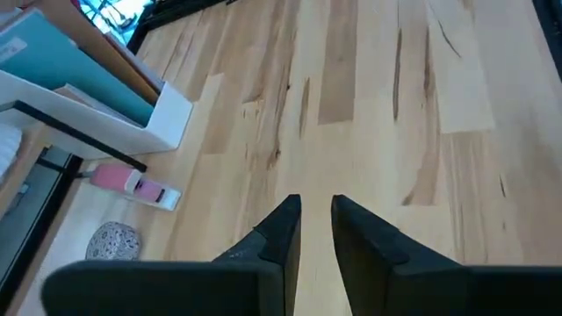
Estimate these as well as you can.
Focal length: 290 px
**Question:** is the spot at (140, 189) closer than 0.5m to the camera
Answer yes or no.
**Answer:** yes

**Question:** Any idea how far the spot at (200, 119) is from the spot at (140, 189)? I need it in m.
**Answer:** about 0.149m

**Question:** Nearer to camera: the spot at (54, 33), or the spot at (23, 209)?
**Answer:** the spot at (54, 33)

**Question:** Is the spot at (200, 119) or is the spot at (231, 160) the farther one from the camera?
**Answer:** the spot at (200, 119)

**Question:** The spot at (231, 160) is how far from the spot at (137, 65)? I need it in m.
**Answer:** about 0.188m

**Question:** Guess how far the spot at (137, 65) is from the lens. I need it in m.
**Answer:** about 0.393m

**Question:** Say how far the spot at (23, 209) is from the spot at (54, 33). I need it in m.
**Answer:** about 0.372m

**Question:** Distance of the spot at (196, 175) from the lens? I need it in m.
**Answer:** about 0.402m

